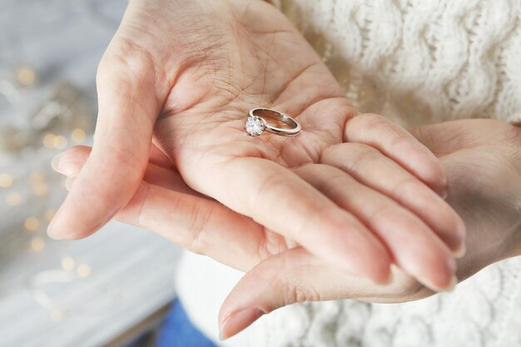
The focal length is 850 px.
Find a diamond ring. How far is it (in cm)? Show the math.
Pixel: (264, 126)
Edges: (246, 120), (300, 126)
Size in pixels = √((300 - 246)² + (126 - 120)²) = 54 px
Actual size ≈ 2.0 cm
Distance from the camera = focal length × actual size / size in pixels = 850 × 2.0 / 54 = 31.5 cm
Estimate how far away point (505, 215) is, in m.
0.293
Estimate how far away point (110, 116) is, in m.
0.291
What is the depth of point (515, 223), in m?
0.296
